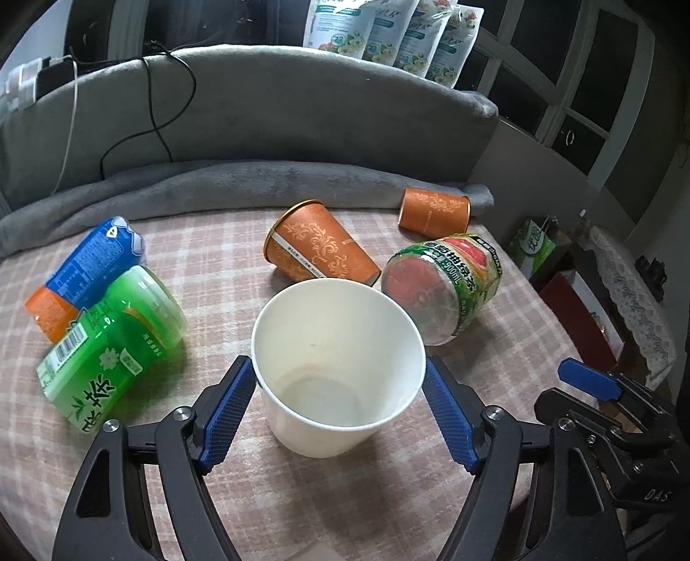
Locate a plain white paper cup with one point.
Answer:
(337,369)

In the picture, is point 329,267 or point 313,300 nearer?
point 313,300

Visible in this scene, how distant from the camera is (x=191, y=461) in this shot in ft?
0.17

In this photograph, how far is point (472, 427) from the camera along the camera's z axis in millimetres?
65

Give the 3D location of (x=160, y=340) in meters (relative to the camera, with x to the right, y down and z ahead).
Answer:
(-0.115, 0.036, 0.136)

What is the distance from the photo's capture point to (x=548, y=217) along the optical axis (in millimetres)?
596

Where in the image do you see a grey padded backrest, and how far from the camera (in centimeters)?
[256, 124], 26.5 centimeters

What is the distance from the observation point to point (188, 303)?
0.20m

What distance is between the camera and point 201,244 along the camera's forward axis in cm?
24.7

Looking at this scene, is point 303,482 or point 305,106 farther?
point 305,106

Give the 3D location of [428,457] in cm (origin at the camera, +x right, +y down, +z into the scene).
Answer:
(6.1, 12.6, 15.6)

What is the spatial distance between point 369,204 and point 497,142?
28.3 centimetres

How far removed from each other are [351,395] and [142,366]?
0.14 m

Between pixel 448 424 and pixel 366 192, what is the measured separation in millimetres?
302

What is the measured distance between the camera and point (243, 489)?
0.12 meters

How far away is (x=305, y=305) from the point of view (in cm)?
12.9

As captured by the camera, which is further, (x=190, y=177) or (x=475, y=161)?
(x=475, y=161)

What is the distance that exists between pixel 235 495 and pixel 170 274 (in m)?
0.20

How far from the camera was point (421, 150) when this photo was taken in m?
0.36

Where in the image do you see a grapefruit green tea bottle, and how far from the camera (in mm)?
(444, 286), 178 mm
